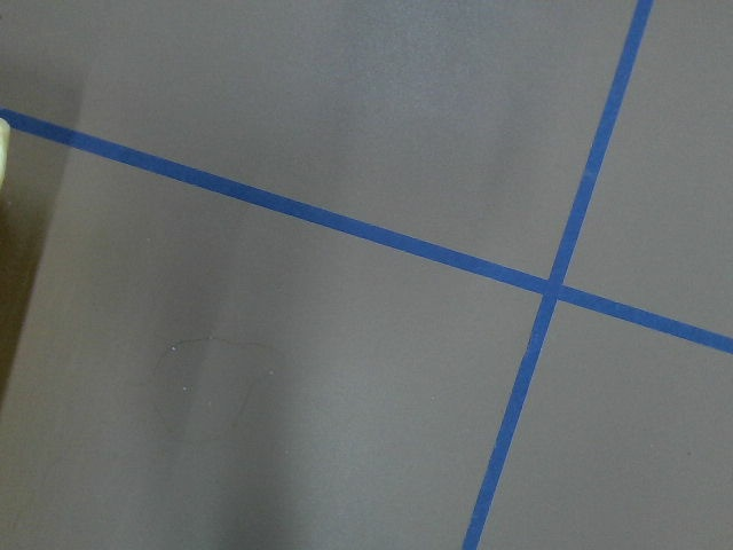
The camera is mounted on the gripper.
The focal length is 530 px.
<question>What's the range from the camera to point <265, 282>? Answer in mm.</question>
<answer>It's roughly 335 mm from the lens.</answer>
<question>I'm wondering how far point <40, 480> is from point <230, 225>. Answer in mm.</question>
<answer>202 mm</answer>
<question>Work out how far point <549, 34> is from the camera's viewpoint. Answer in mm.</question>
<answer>Estimated at 338 mm.</answer>
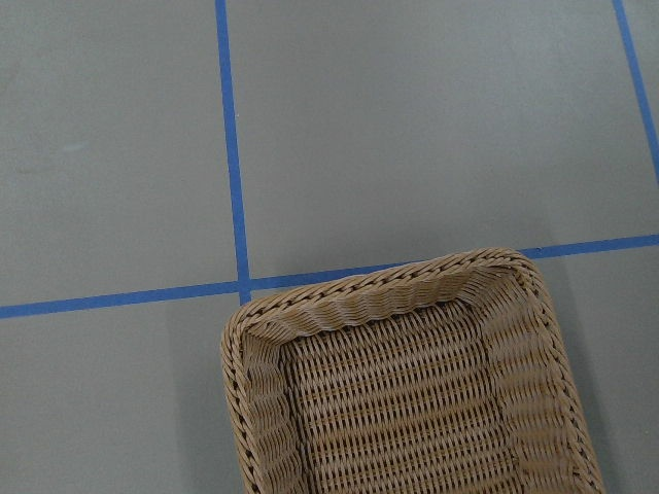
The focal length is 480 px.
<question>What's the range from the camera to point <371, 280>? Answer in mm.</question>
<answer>It's roughly 355 mm from the lens.</answer>
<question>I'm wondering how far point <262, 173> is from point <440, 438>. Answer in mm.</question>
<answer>278 mm</answer>
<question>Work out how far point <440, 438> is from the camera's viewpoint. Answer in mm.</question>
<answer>Estimated at 389 mm.</answer>
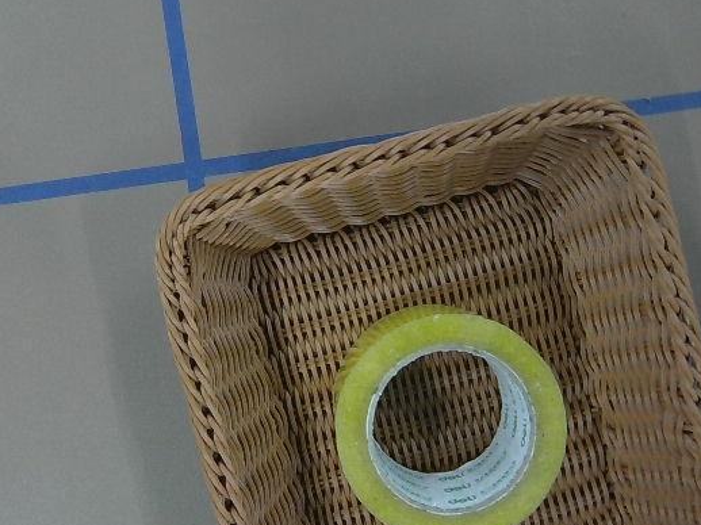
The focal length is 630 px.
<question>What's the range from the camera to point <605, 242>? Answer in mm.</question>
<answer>It's roughly 333 mm from the lens.</answer>
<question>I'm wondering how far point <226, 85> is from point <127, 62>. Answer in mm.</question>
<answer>60 mm</answer>
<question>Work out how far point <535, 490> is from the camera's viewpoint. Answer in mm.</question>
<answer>Estimated at 314 mm.</answer>
